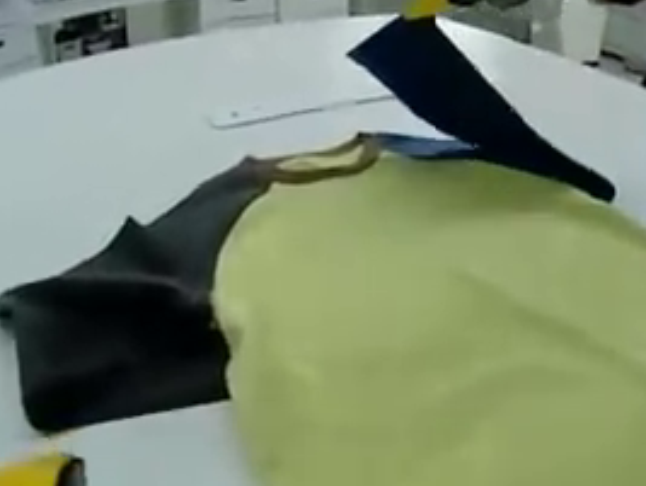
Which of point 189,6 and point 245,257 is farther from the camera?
point 189,6

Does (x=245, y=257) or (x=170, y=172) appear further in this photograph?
(x=170, y=172)

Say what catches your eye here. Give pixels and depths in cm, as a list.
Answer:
- yellow T-shirt (506, 337): 27.6 cm
- strip (296, 112): 59.6 cm

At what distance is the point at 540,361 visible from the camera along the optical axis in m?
0.259

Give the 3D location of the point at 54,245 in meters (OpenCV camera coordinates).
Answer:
(-0.219, 0.001, 0.374)

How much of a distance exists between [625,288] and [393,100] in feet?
1.348

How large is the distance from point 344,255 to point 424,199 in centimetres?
10.4

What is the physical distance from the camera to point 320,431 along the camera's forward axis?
228mm

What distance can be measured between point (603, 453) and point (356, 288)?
0.176 m

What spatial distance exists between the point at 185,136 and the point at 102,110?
199 millimetres

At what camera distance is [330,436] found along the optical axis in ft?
0.742

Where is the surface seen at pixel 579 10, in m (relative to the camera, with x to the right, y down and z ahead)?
(2.100, -1.983, 3.574)

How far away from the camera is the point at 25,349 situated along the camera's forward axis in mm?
248

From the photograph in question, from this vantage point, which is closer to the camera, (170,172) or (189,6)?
(170,172)

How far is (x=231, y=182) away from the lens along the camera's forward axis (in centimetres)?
44.2

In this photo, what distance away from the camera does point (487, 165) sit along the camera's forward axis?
17.88 inches

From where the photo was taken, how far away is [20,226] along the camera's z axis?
402mm

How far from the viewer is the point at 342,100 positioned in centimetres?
63.3
